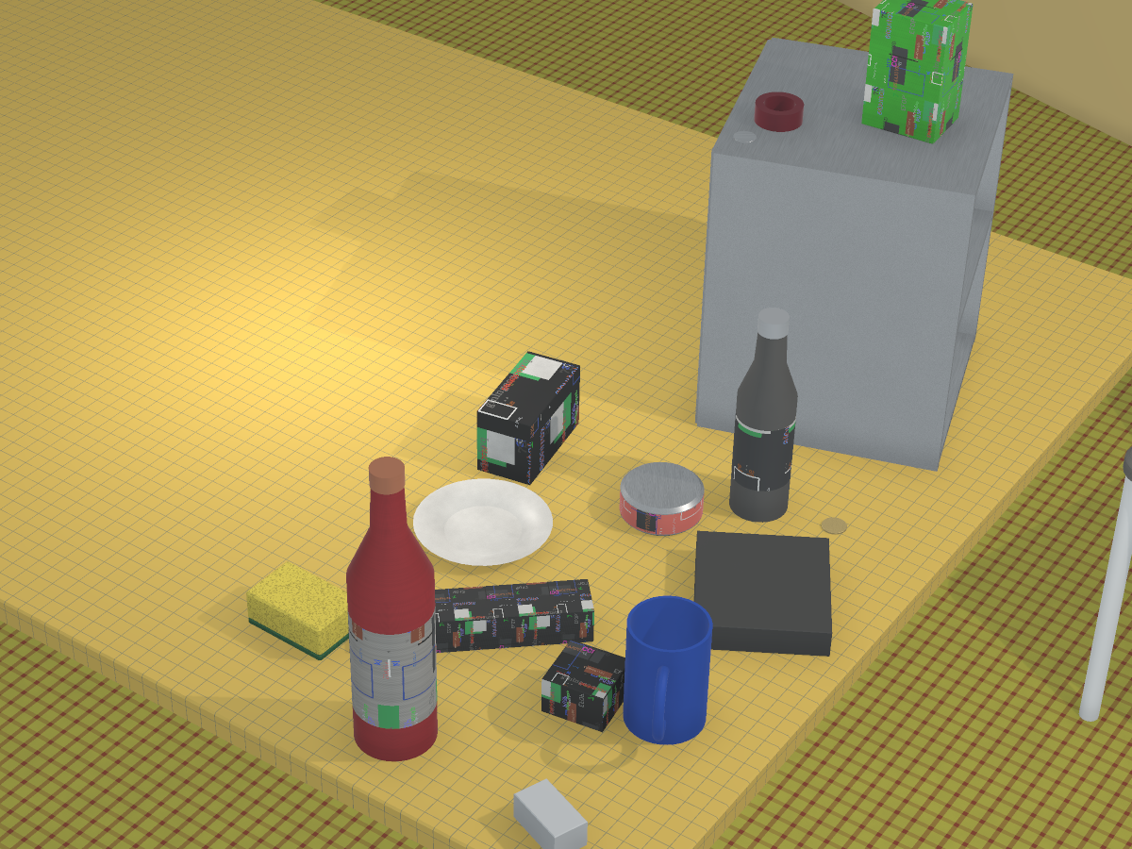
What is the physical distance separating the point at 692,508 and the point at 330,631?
15.59 inches

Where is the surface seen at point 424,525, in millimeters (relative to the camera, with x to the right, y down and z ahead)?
(-142, 101, 2366)

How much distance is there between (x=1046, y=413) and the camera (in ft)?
8.406

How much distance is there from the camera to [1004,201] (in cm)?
456.8

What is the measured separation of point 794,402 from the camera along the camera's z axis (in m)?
2.331

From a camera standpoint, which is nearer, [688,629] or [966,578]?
[688,629]

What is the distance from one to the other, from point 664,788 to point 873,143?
0.692 meters

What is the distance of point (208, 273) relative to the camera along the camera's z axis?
2760 millimetres

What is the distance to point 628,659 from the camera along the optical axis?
2.110m

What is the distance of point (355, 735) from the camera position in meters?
2.129

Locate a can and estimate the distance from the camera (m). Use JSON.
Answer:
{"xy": [661, 498], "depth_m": 2.373}

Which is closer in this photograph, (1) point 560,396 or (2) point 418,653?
(2) point 418,653

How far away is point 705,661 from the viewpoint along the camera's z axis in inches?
82.73

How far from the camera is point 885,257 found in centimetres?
234.6

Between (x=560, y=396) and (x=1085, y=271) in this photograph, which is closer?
(x=560, y=396)

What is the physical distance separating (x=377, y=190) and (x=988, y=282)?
0.751 metres

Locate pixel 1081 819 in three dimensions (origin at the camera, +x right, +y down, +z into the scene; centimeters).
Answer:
(70.5, 54.0, 323.6)

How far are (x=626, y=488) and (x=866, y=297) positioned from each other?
30.8 cm
